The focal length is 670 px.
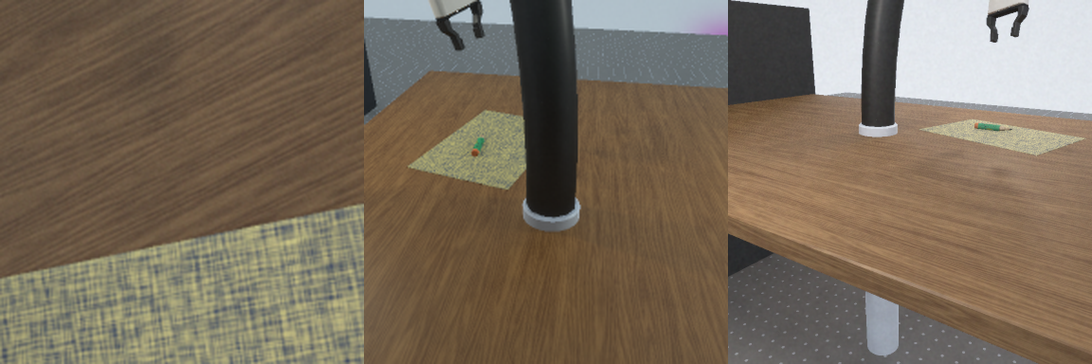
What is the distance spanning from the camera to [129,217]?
0.407 meters

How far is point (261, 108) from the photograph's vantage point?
40.0cm

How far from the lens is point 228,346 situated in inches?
14.26

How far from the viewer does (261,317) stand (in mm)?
361

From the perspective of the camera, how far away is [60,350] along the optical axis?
1.296ft

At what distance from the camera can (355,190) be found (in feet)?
1.200

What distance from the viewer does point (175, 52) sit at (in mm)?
430
